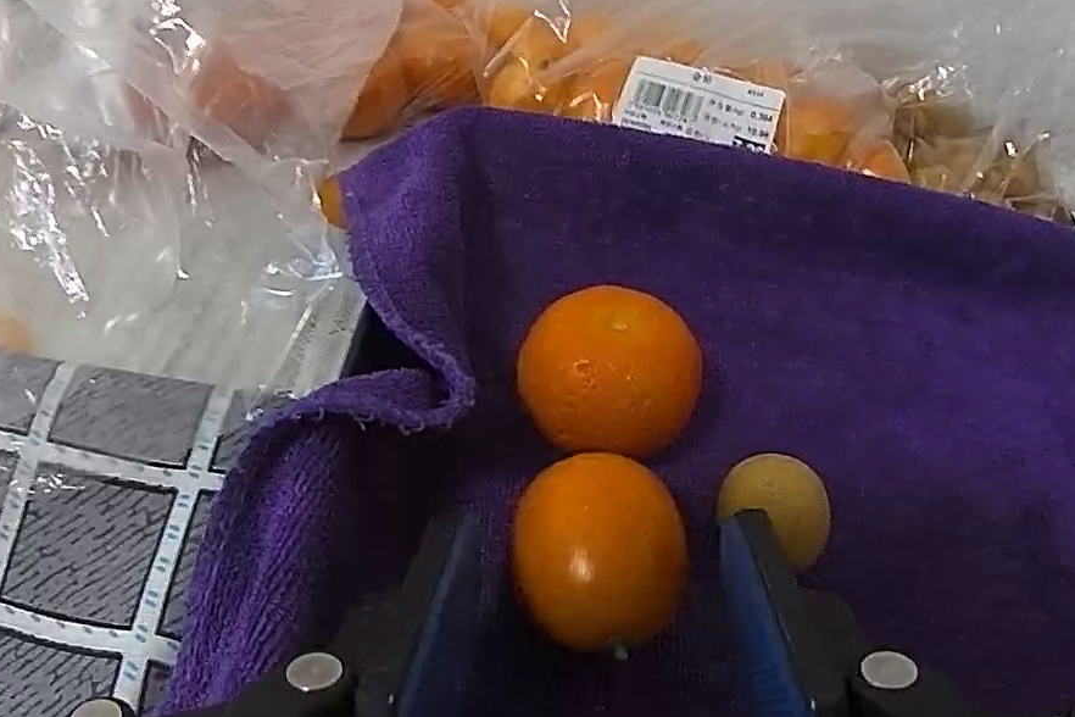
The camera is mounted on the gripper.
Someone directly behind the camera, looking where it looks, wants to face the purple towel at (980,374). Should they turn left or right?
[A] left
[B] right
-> B
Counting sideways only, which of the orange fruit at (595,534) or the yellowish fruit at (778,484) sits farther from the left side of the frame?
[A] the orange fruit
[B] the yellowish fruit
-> B
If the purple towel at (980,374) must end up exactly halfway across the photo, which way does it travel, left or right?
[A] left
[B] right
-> A
